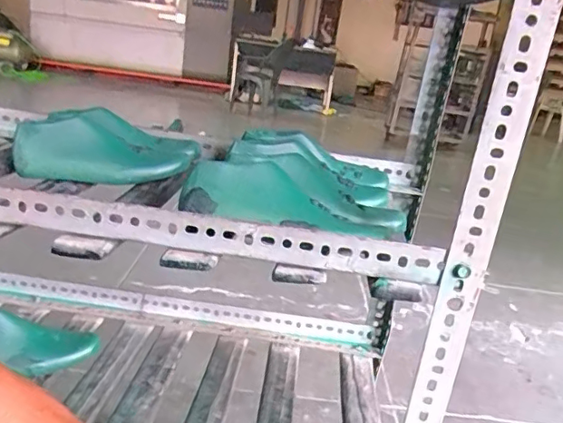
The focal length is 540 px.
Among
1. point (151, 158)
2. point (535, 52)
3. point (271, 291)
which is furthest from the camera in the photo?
point (271, 291)

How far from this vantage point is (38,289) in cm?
100.2

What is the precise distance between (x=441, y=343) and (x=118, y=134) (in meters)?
0.513

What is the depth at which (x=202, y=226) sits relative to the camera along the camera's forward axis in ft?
1.740

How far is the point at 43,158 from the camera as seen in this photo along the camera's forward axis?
72.1cm

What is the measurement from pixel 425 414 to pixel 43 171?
56.0 centimetres

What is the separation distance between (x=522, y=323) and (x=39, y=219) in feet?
6.370

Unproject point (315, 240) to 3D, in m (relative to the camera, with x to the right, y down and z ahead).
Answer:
(0.033, 0.028, 0.525)

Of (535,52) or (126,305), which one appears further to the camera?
(126,305)

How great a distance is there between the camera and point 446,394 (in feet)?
1.850

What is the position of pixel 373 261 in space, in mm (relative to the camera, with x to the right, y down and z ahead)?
(90, 50, 533)

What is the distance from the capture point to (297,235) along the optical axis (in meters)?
0.523

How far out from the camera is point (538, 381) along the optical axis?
1.686 m

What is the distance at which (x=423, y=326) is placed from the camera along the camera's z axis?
1.963m

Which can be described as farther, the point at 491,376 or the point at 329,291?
the point at 329,291

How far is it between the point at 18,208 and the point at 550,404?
1.597 metres

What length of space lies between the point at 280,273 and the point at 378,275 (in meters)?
0.098

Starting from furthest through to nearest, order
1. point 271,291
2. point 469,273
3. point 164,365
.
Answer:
point 271,291, point 164,365, point 469,273

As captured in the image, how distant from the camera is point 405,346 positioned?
1.807 metres

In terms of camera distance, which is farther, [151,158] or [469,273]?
[151,158]

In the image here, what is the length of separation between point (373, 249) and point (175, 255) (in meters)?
0.197

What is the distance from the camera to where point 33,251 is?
1698 millimetres

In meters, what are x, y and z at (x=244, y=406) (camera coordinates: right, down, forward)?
(-0.097, 0.505, 1.406)
